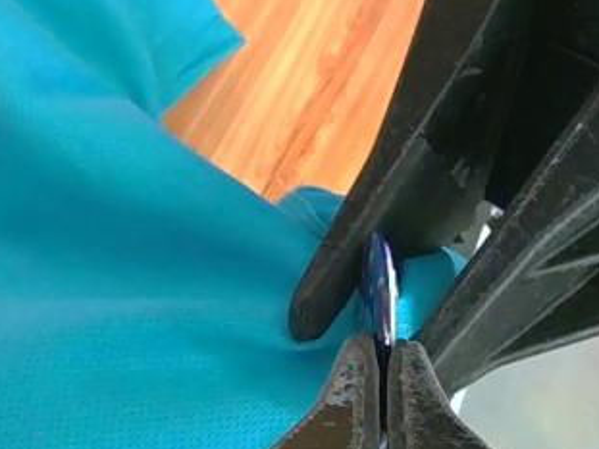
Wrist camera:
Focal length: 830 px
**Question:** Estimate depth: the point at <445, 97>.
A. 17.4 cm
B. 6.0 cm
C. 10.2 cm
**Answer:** A

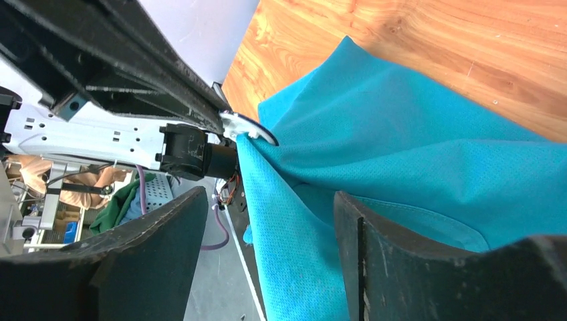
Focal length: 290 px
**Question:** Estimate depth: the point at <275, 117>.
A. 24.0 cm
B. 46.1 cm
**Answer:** B

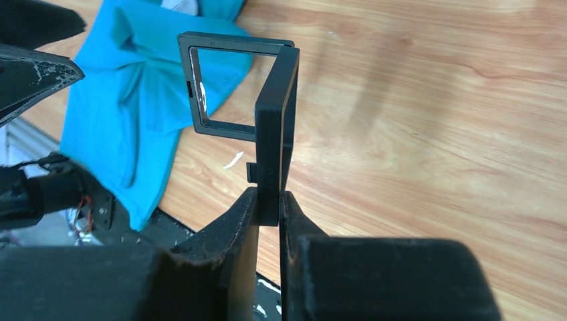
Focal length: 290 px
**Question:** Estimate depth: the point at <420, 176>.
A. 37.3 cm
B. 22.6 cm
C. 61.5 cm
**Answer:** B

